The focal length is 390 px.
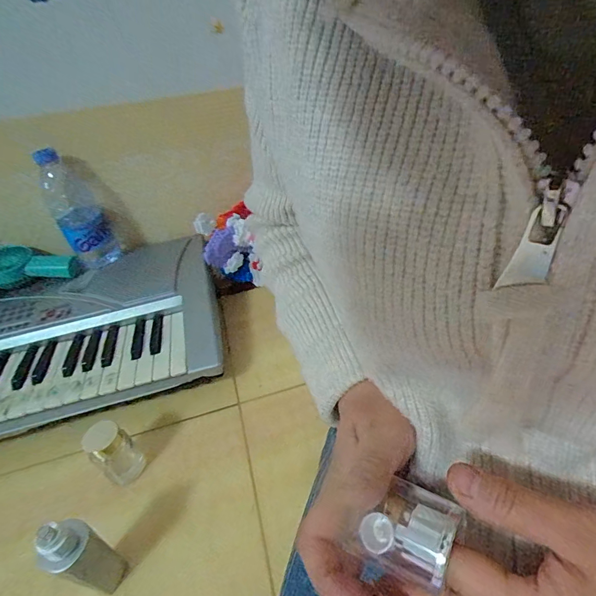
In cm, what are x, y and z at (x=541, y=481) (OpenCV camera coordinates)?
(13.3, 10.0, 21.2)

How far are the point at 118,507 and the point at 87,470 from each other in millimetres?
65

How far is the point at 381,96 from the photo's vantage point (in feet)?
0.48

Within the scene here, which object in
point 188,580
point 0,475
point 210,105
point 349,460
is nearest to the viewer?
point 349,460

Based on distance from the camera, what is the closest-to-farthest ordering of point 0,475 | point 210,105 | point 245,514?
point 245,514
point 0,475
point 210,105

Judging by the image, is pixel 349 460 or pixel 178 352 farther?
pixel 178 352

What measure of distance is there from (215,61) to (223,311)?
15.17 inches

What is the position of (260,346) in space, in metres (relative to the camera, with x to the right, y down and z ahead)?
(-0.059, 0.077, 0.616)

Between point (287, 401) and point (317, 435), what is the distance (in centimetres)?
6.7

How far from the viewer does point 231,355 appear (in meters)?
0.61

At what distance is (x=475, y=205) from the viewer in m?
0.12

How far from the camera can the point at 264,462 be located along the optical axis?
470mm

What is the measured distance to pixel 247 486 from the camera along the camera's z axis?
0.45 meters

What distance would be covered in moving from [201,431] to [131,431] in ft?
0.31

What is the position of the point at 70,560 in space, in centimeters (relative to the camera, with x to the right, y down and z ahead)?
(-19.4, 22.4, 33.2)

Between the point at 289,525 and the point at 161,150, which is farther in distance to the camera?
the point at 161,150

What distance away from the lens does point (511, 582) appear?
0.543ft

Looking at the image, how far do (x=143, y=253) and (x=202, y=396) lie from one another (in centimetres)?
32.7

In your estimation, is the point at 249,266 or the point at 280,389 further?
the point at 249,266

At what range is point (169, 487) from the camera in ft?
1.50

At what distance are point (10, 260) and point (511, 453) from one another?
2.499 feet

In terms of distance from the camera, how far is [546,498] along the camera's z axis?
173 millimetres

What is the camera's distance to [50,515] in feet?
1.47
